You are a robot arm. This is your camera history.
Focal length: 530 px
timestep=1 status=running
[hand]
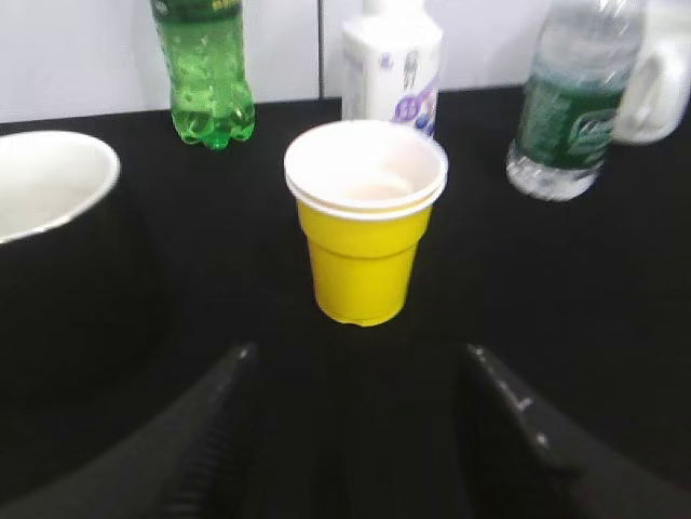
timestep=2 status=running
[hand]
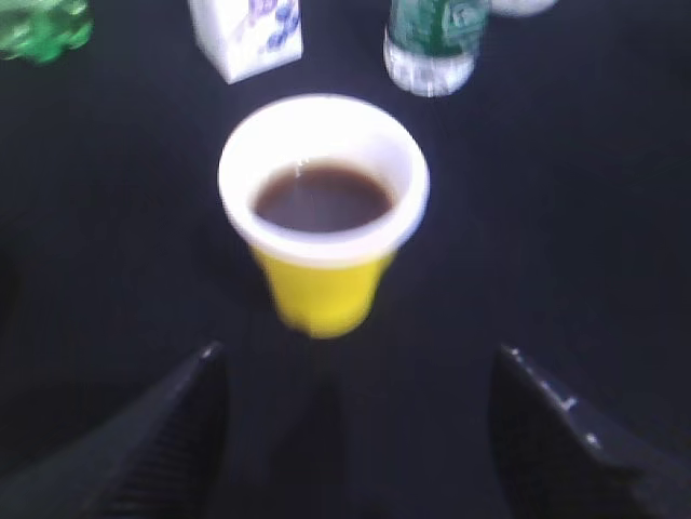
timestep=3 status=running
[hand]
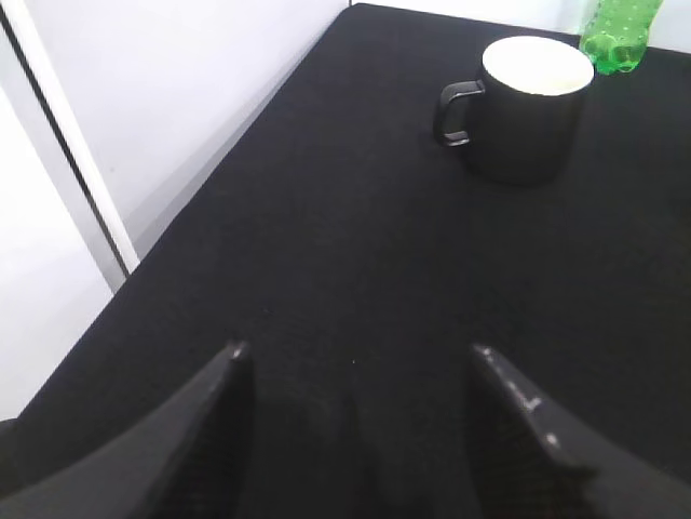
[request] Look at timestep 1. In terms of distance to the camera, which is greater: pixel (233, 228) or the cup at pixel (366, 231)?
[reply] pixel (233, 228)
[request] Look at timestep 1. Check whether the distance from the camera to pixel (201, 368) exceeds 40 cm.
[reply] nope
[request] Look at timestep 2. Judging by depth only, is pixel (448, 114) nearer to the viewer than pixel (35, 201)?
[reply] nope
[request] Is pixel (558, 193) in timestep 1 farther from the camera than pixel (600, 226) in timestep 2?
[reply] yep
